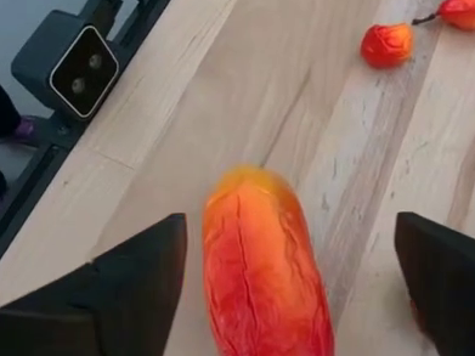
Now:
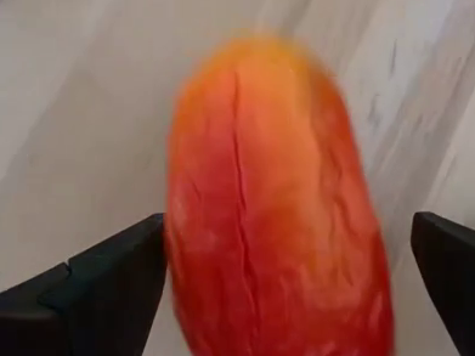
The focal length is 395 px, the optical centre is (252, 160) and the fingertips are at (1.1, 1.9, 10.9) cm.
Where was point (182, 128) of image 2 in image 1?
[209, 224]
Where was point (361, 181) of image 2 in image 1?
[309, 249]
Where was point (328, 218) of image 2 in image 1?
[290, 270]
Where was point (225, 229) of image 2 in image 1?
[236, 279]
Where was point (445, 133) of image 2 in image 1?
[370, 216]
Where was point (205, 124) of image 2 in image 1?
[223, 222]
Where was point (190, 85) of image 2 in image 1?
[212, 199]
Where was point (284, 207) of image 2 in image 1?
[267, 266]
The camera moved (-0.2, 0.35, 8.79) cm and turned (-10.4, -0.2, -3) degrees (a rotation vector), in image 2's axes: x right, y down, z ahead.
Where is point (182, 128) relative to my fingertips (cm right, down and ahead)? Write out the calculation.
In image 1: (209, 224)
Lens distortion: small
Corrected for the turn = (209, 224) rotated by (10.4, 0.2, 3) degrees = (210, 150)
Shift in x = 210 - 182 = 28 px
Pixels from centre = 210 - 252 = -42 px
Depth = (focal length * move right - pixels from centre * move ahead) / shift = (395 * (-0.2) - (-42) * 8.79) / 28 = (-79 - (-369.18)) / 28 = 290.18 / 28 = 10.4 cm
Right of the camera = (x - centre x) * depth / focal length = (182 - 252) * 10.4 / 395 = -1.8 cm
Down from the camera = (y - centre y) * depth / focal length = (128 - 160) * 10.4 / 395 = -0.8 cm
From the fingertips = (right, down, depth) - fingertips = (-1.8, -0.8, 10.4) - (1.1, 1.9, 10.9) = (-2.9, -2.7, -0.5) cm
Would the fingertips close on that exact spot? no
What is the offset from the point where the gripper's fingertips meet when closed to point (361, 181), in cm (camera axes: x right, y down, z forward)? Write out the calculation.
In image 1: (309, 249)
Lens distortion: small
Corrected for the turn = (309, 249) rotated by (10.4, 0.2, 3) degrees = (306, 179)
Shift in x = 306 - 361 = -55 px
Pixels from centre = 306 - 252 = 54 px
Depth = (focal length * move right - pixels from centre * move ahead) / shift = (395 * (-0.2) - 54 * 8.79) / (-55) = (-79 - 474.66) / (-55) = -553.66 / (-55) = 10.1 cm
Right of the camera = (x - centre x) * depth / focal length = (361 - 252) * 10.1 / 395 = 2.8 cm
Down from the camera = (y - centre y) * depth / focal length = (181 - 160) * 10.1 / 395 = 0.5 cm
From the fingertips = (right, down, depth) - fingertips = (2.8, 0.5, 10.1) - (1.1, 1.9, 10.9) = (1.7, -1.4, -0.8) cm
Would the fingertips close on that exact spot? maybe
